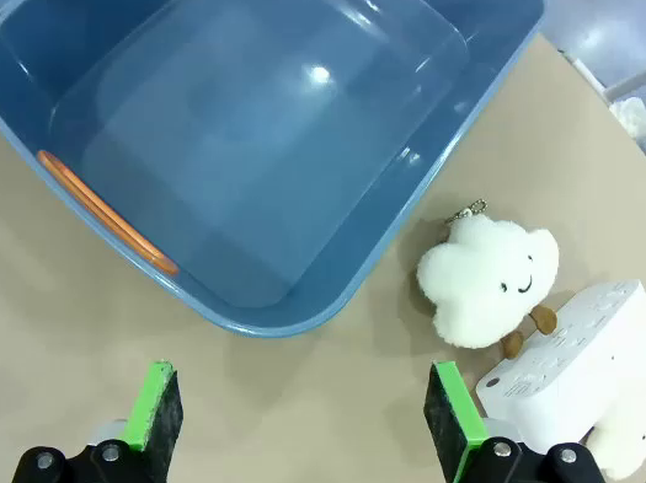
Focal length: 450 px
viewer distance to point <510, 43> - 0.24 m
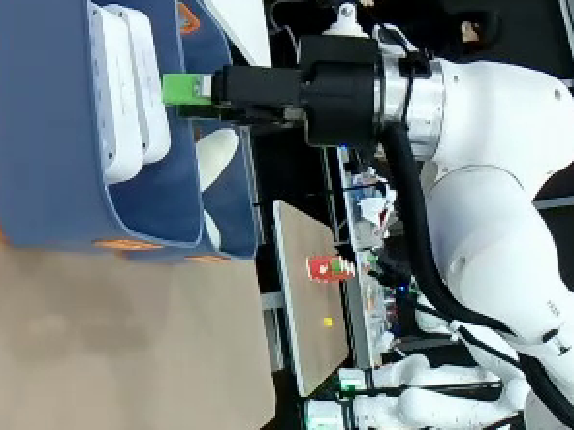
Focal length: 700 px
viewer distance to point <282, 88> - 0.53 m
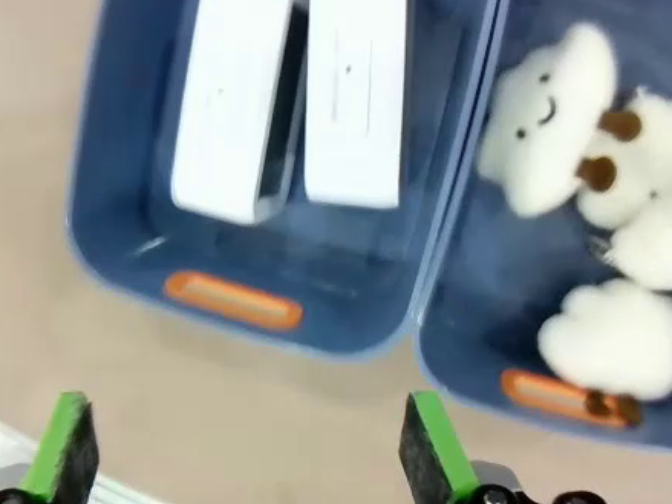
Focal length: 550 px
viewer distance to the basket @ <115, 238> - 0.33 m
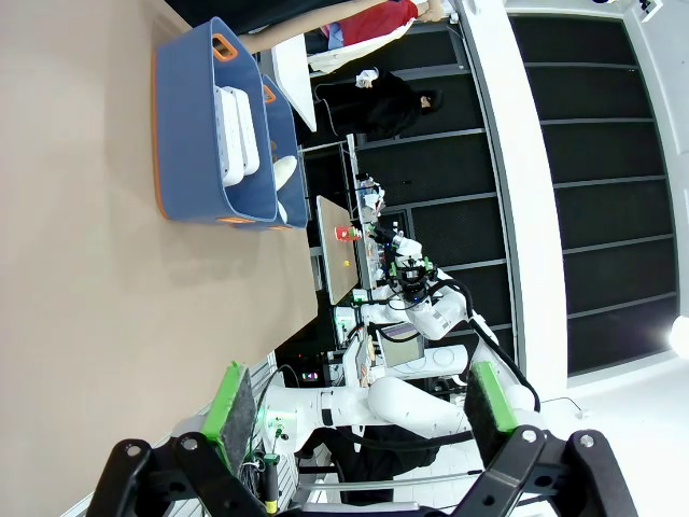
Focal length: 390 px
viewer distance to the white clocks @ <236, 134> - 0.49 m
